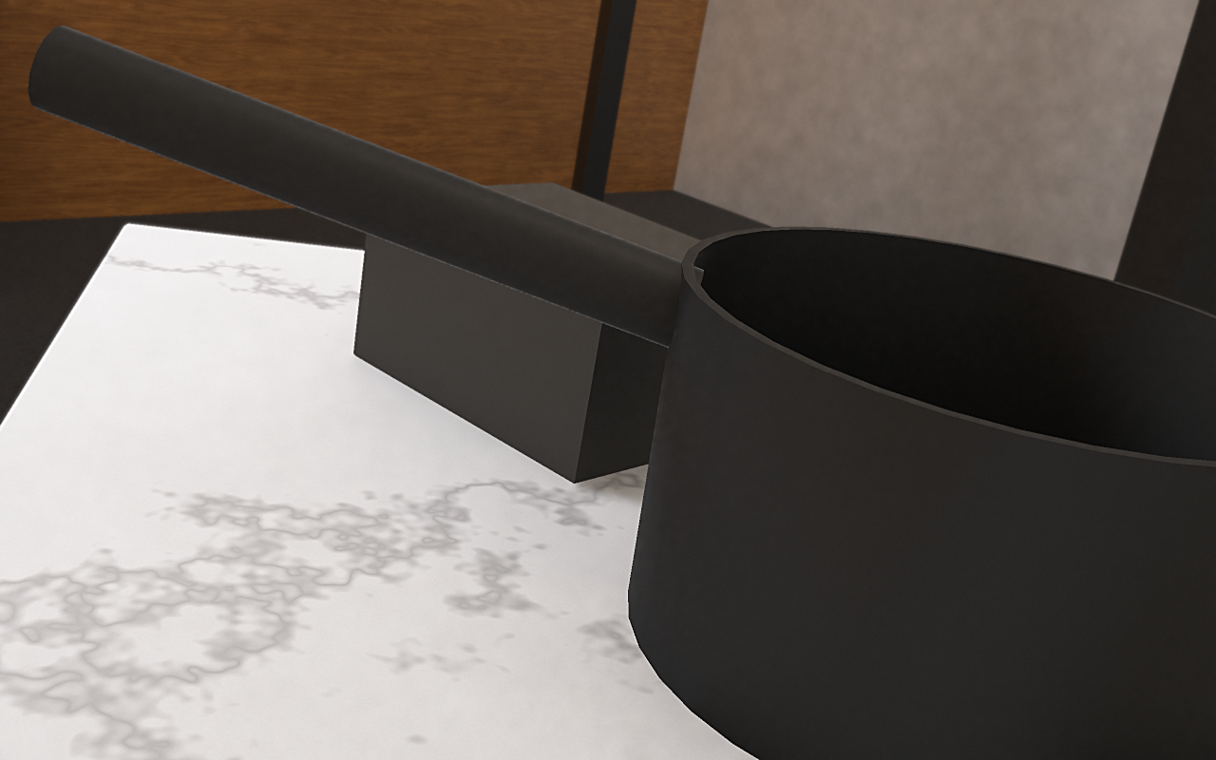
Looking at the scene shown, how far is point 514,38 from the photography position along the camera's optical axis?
341.6 cm

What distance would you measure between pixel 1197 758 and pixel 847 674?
83 millimetres

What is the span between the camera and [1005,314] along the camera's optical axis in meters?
0.426

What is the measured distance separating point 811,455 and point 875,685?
0.170 ft

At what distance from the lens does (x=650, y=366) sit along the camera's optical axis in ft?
1.461

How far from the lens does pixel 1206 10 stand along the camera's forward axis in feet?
7.443

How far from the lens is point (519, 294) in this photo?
0.445 m

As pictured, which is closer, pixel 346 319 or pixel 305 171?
pixel 305 171

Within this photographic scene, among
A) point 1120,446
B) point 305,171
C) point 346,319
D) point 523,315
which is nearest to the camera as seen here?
point 305,171

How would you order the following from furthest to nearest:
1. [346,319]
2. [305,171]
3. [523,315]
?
[346,319], [523,315], [305,171]

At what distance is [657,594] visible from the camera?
0.342 meters

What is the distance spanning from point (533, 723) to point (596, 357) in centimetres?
14.0

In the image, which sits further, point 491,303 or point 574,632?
point 491,303

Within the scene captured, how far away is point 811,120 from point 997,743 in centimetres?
348.0

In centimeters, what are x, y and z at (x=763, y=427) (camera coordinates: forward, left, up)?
(29.9, -3.4, -1.0)

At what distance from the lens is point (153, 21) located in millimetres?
2756

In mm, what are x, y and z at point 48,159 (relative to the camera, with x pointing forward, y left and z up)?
(2709, 1106, 437)

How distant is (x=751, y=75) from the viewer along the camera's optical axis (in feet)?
12.389

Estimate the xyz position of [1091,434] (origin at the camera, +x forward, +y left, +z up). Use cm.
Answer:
(42.0, -14.8, -1.7)

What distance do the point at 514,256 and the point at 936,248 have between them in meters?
0.150

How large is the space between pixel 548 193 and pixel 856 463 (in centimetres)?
27.9

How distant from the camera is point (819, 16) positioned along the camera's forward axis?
359.3cm
